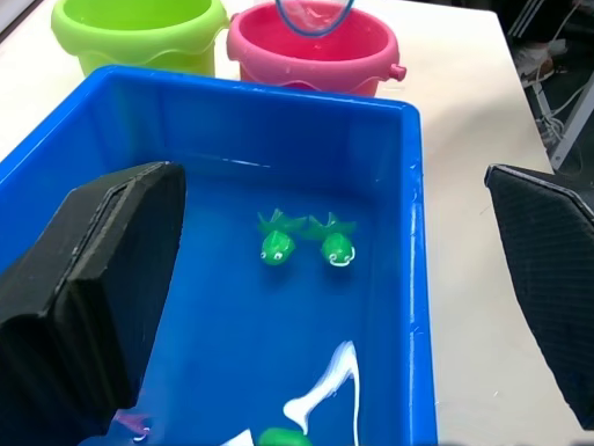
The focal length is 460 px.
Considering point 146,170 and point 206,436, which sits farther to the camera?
point 206,436

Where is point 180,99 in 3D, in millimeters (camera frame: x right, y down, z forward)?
(-74, -79, 287)

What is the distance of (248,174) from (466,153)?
18.6cm

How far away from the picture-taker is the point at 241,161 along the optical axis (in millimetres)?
306

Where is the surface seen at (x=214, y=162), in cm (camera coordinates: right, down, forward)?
(-5.6, -4.1, 31.2)

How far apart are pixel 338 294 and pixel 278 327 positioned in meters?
0.038

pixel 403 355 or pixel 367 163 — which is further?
pixel 367 163

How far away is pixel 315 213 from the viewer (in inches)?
11.65

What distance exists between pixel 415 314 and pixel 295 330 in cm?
8.0

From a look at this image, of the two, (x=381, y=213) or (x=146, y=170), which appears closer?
(x=146, y=170)

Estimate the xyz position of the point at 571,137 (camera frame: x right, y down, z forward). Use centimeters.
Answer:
(79.3, -24.7, 126.8)

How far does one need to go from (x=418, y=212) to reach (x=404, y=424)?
0.320 feet

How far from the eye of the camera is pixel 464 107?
1.391 ft

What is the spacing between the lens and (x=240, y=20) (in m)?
0.318

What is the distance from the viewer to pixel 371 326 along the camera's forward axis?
23.4cm

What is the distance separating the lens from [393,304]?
0.197 metres

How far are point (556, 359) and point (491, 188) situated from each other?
0.040 m

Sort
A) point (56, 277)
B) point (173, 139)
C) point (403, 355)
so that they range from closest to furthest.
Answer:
point (56, 277) < point (403, 355) < point (173, 139)

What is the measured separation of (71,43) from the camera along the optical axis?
0.288 m

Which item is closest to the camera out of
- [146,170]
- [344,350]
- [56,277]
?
[56,277]

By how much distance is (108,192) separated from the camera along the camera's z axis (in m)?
0.071

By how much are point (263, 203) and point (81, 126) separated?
0.117 m

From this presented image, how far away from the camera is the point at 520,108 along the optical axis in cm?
42.6
